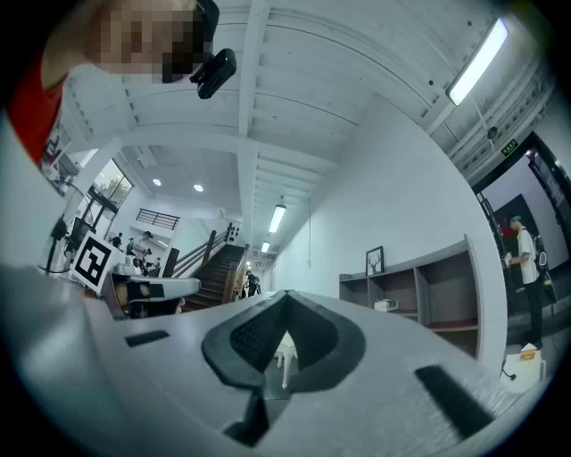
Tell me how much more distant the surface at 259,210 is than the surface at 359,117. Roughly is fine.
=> Looks like 196cm.
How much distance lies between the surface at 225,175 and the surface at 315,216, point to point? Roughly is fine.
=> They're about 193cm apart.
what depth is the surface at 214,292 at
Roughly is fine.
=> The depth is 283cm.
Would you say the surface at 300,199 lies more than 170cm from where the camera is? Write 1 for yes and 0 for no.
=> 1
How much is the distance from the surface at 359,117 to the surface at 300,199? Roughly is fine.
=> About 176cm apart.
